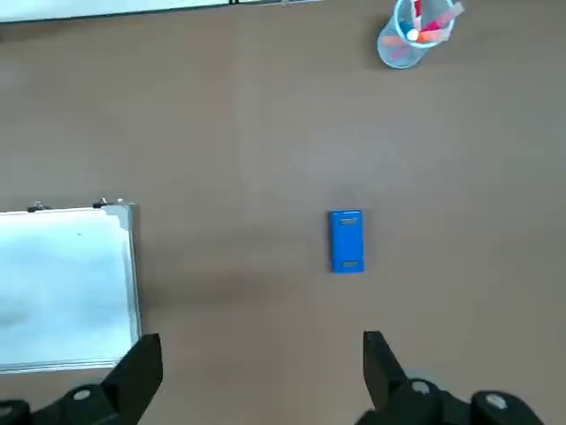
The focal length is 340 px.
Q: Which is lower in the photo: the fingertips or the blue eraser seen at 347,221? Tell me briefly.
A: In the photo, the fingertips appear lower than the blue eraser seen at 347,221.
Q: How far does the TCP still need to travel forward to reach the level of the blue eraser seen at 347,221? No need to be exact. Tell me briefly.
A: About 426 mm along the axis.
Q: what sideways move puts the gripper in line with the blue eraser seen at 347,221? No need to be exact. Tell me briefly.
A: 113 mm right, more or less.
